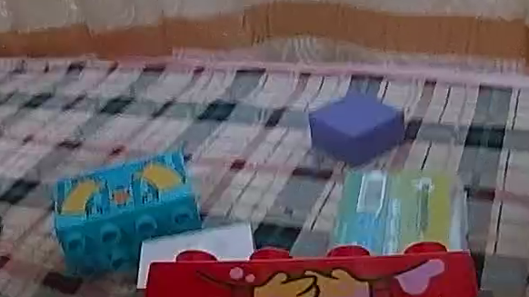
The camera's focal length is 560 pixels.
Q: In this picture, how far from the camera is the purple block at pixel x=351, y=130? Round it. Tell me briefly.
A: 29 cm or so.
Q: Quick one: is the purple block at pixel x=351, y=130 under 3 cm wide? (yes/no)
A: no
